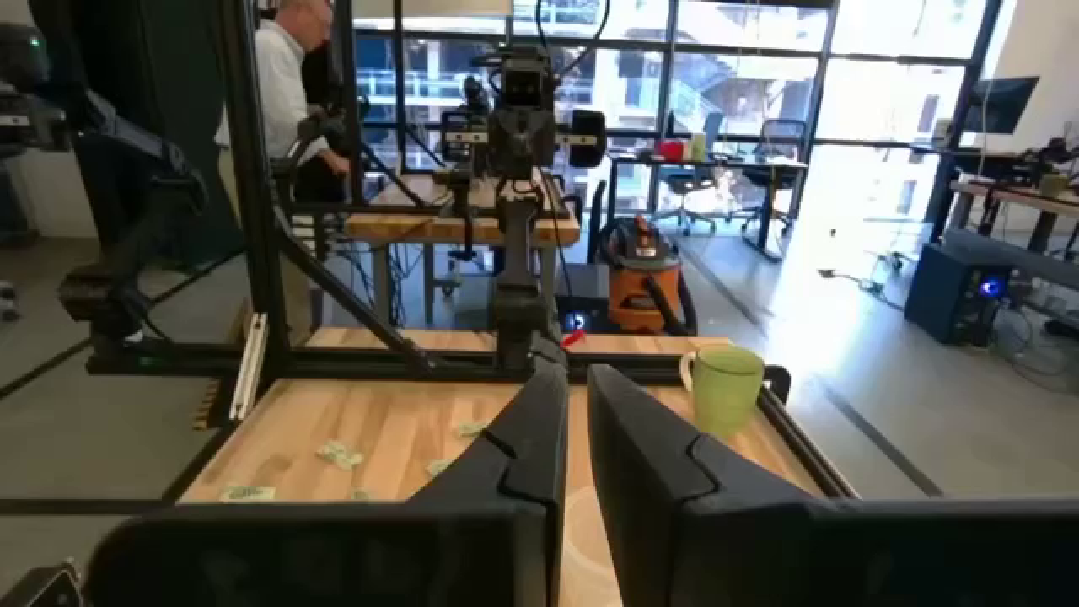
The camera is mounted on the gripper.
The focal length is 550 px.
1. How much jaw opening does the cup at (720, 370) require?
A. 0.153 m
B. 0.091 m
B. 0.091 m
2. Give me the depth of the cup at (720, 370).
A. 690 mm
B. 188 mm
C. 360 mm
A. 690 mm
